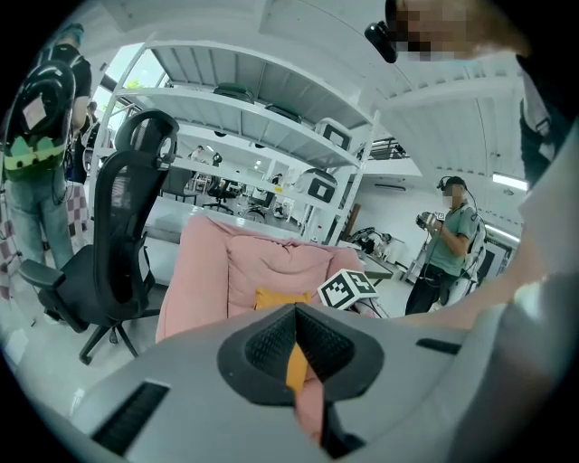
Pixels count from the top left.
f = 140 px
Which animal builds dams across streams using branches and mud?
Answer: A beaver
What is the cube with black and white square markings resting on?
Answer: The pink sofa
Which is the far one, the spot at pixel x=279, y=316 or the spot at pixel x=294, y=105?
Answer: spot at pixel x=294, y=105
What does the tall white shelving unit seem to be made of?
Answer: Metal
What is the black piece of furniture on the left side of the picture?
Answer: An office chair
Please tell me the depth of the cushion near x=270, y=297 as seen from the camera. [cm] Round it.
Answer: 35
